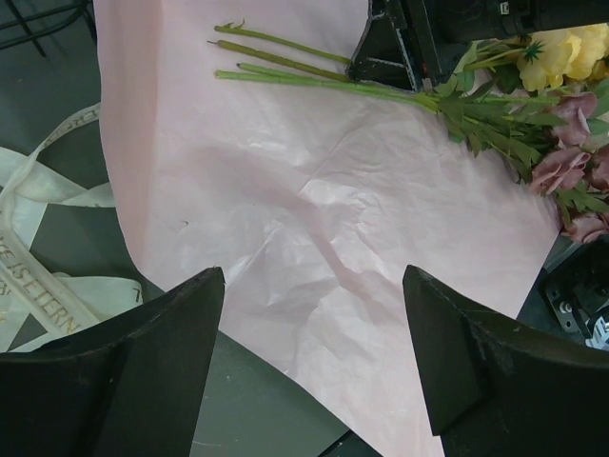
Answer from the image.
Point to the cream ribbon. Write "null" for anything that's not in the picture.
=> (36, 284)
